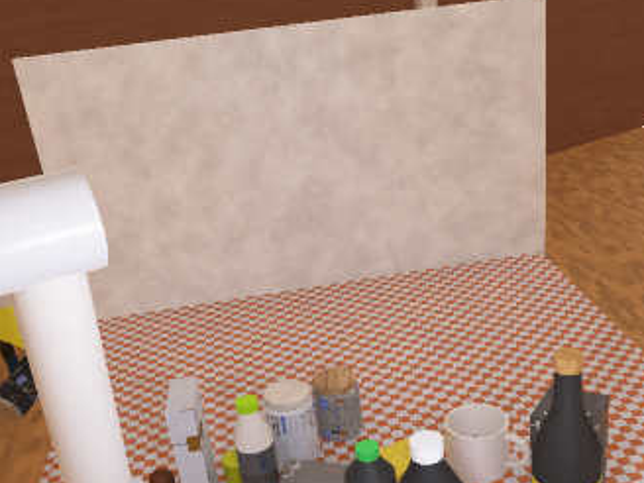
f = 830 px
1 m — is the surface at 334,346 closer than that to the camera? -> No
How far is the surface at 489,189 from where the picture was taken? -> 1.84 m
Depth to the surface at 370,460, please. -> 1.01 m
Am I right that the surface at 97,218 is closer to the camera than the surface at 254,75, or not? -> Yes
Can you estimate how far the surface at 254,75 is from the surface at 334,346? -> 0.56 m
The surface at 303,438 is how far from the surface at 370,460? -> 0.21 m
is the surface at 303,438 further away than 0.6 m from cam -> Yes
